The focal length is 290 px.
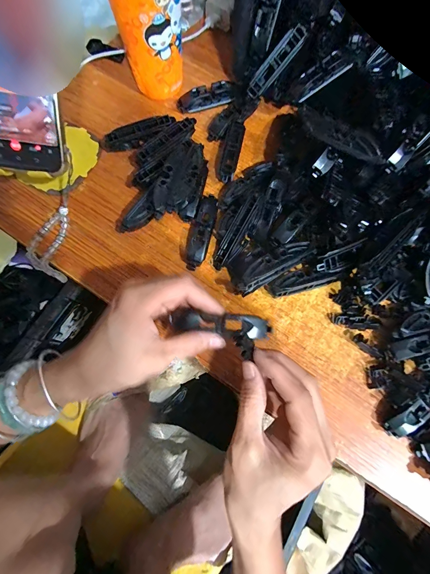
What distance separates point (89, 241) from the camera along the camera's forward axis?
306 mm

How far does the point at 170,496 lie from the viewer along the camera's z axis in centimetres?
41.4

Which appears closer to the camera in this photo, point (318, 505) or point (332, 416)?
point (332, 416)

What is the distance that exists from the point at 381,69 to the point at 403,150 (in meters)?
0.103

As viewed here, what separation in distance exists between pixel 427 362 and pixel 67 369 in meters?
0.299

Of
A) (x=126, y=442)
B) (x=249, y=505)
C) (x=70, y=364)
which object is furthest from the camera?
(x=126, y=442)

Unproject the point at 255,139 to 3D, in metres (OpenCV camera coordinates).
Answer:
(0.048, -0.175, 0.342)

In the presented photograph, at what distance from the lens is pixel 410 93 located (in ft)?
0.923

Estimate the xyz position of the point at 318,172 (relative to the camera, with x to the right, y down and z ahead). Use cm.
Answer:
(9.8, -10.9, 27.5)

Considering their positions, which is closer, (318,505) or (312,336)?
(312,336)

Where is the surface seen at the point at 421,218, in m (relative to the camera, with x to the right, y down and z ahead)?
(0.192, -0.064, 0.267)

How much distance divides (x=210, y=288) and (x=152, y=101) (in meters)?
0.253

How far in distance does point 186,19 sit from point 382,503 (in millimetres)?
1036

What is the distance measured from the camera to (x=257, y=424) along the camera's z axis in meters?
0.193

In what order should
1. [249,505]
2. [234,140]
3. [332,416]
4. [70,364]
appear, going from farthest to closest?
[234,140] > [332,416] > [70,364] > [249,505]

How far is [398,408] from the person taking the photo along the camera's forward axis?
0.812 feet

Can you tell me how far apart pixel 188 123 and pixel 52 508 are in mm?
395

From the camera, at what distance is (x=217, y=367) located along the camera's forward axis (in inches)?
10.70

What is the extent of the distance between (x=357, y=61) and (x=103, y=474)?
1.853ft

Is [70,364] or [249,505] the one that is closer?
[249,505]

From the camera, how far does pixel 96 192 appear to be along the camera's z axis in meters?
0.323

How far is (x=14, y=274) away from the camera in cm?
62.2

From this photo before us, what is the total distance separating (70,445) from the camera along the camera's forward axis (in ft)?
1.466
